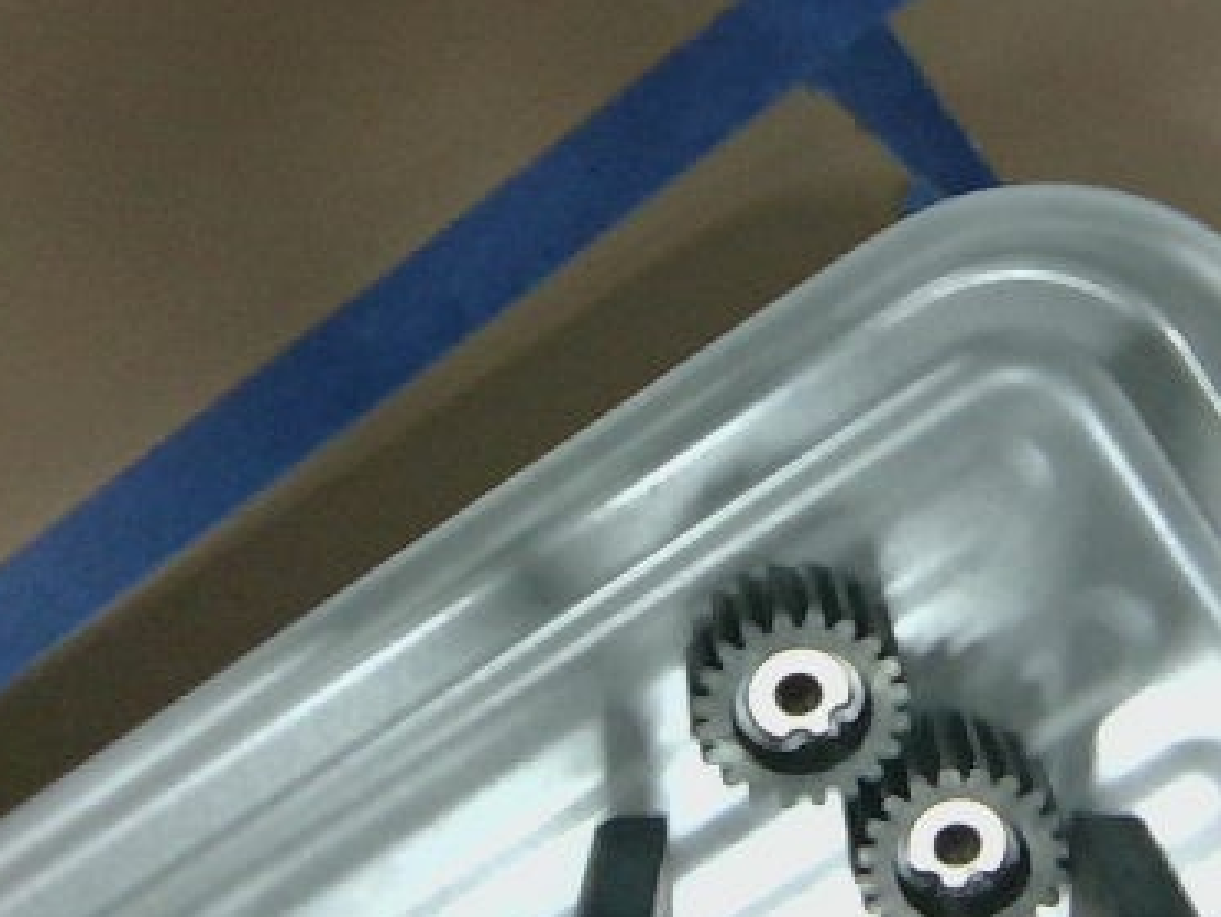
Would a 8.9 millimeters slot accommodate the small dark toothed bearing gear seen at (x=796, y=671) widthwise? (Y/N)
N
Estimate the camera's range to the small dark toothed bearing gear seen at (x=796, y=671). [millimetres] Leave out the unit.
146
